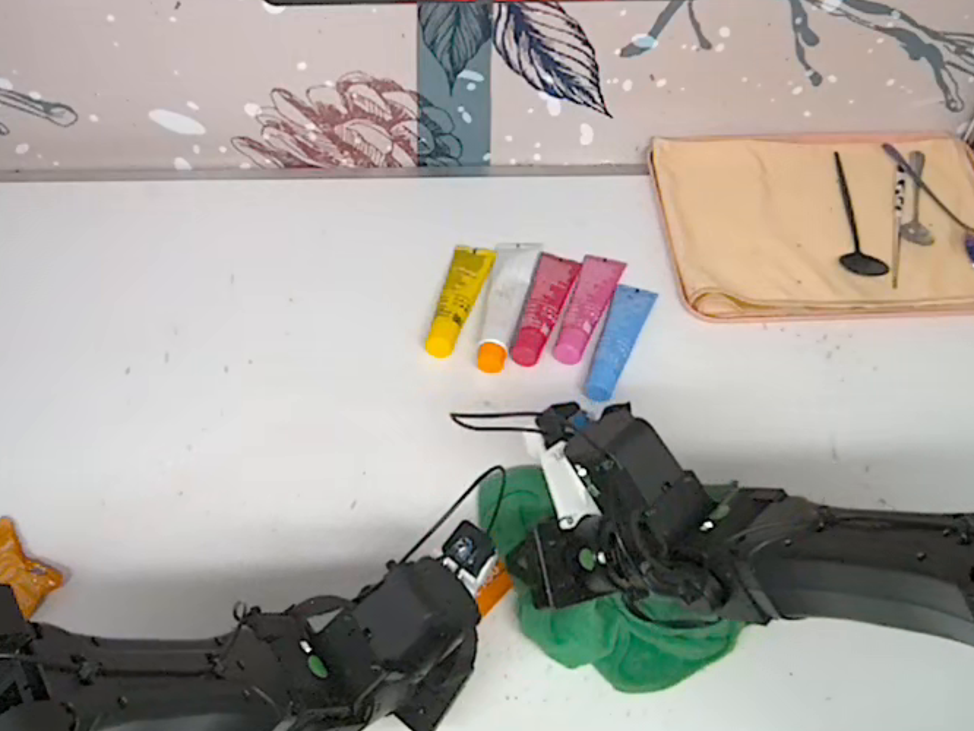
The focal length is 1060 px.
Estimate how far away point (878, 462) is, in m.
0.997
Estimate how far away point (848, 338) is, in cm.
109.0
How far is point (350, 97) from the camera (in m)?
1.220
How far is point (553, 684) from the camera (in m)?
0.868
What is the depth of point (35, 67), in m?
1.175
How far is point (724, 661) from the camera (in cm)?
86.8
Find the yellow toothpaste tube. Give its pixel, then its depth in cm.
(468, 272), 112.7 cm
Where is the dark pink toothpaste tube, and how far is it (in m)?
(553, 277), 1.124 m
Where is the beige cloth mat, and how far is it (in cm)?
(761, 225), 119.6 cm
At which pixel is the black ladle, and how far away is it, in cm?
(859, 262), 113.5 cm
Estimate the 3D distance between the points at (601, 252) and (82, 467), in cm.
57.6
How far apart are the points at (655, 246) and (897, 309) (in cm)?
25.3
